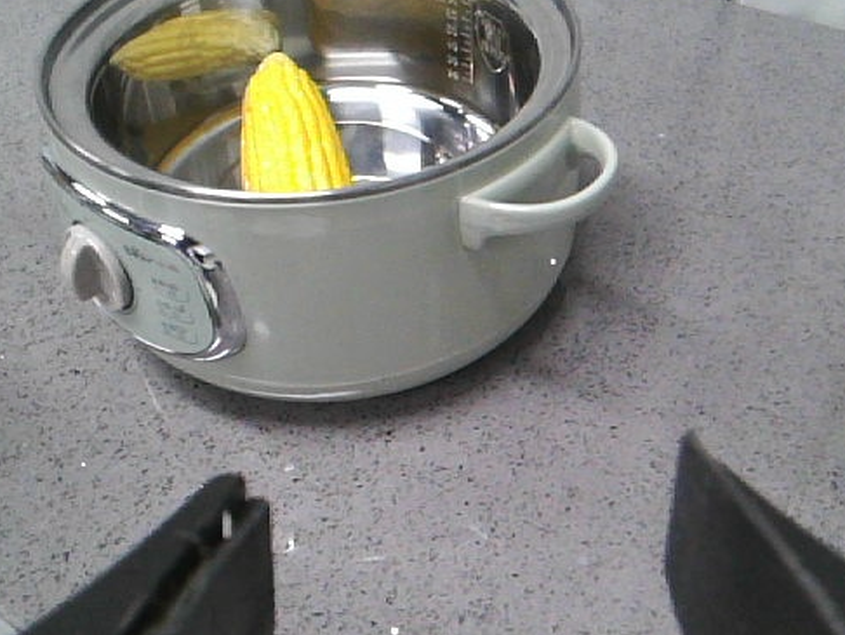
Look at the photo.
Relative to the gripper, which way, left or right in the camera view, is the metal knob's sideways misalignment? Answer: left
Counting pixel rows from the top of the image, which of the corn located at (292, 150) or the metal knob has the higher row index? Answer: the metal knob
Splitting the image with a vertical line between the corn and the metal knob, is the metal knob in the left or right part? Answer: left
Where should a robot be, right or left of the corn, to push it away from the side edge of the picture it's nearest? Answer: left
